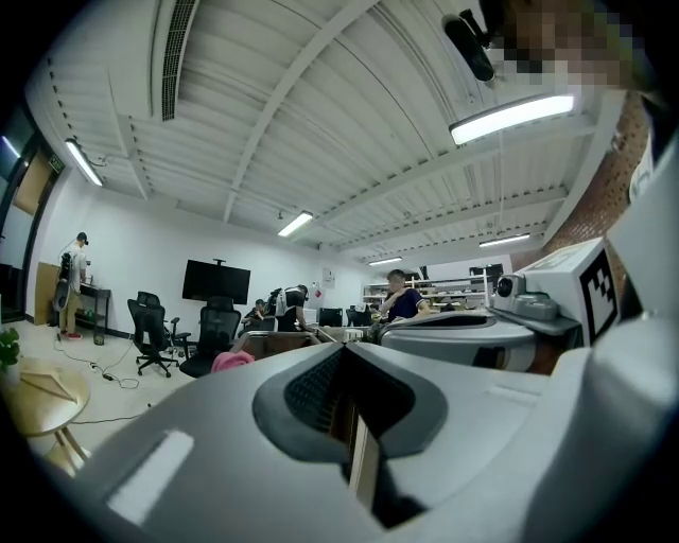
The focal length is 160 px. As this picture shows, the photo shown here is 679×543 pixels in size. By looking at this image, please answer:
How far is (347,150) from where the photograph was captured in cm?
186.7

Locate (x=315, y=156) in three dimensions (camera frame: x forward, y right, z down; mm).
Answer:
(1969, -368, -1375)

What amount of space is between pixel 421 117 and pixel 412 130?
0.674 feet

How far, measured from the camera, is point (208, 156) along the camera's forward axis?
67.39 inches

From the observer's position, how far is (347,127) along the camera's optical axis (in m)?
1.563

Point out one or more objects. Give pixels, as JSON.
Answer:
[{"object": "cloth", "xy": [230, 361]}]

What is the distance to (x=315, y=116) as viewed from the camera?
1.405 meters

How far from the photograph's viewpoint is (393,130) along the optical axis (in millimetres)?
1571

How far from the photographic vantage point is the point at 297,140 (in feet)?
5.619

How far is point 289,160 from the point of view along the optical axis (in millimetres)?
2015

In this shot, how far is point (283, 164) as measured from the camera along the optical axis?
6.850 ft

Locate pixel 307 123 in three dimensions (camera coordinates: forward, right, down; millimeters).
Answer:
(1497, -404, -1522)

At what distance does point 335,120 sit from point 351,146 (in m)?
0.414
